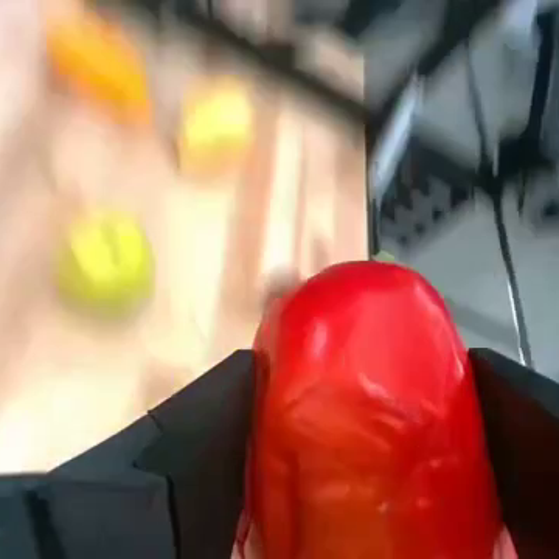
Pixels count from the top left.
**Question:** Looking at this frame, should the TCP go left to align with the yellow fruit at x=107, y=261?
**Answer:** yes

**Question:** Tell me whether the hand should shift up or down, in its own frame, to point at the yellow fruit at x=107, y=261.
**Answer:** down

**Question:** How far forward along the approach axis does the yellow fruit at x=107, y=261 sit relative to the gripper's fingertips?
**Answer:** 0.257 metres

